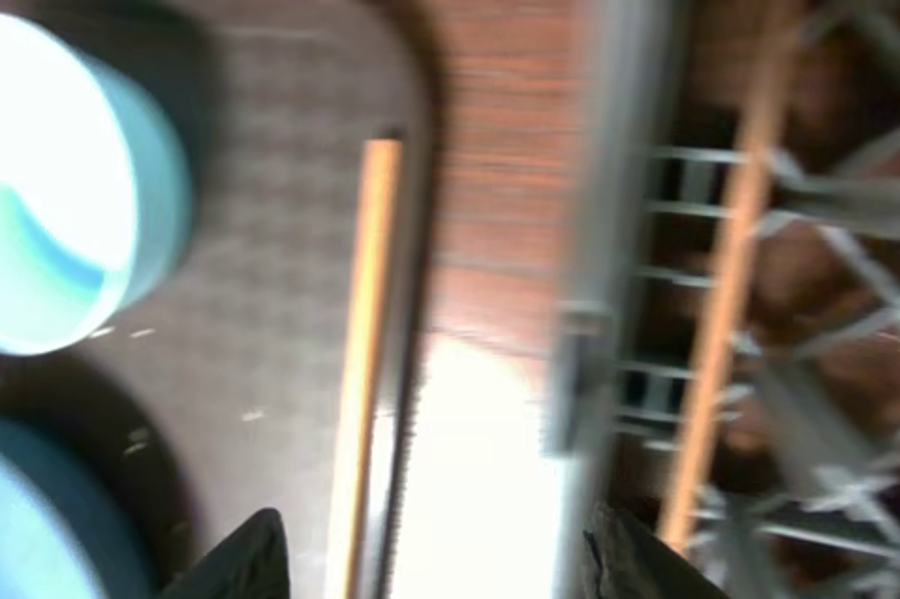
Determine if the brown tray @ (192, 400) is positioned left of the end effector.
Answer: yes
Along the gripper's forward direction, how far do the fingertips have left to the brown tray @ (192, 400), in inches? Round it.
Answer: Approx. 7 inches.
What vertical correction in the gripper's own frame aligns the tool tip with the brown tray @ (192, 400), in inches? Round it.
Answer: 3 inches down.
